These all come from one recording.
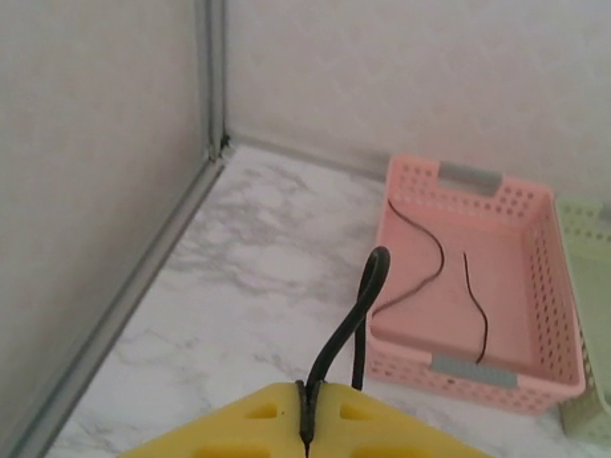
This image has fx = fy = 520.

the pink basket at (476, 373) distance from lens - 46 cm
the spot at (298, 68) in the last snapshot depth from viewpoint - 71 cm
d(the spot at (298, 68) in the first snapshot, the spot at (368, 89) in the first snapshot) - 10 cm
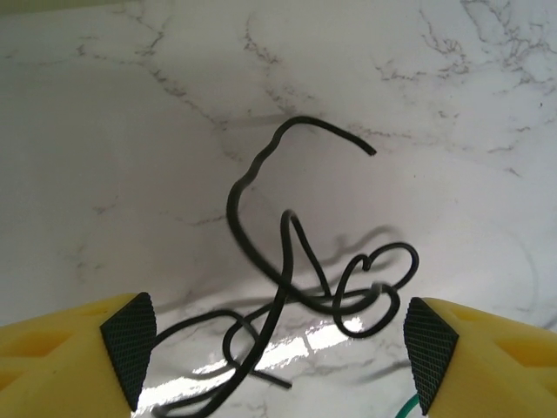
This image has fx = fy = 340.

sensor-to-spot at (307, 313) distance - 14 cm
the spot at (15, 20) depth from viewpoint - 10 cm
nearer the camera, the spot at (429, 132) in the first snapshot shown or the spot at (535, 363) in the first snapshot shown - the spot at (535, 363) in the first snapshot shown
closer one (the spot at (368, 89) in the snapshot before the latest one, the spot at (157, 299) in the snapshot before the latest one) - the spot at (157, 299) in the snapshot before the latest one
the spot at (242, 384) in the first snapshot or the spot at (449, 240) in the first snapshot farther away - the spot at (449, 240) in the first snapshot
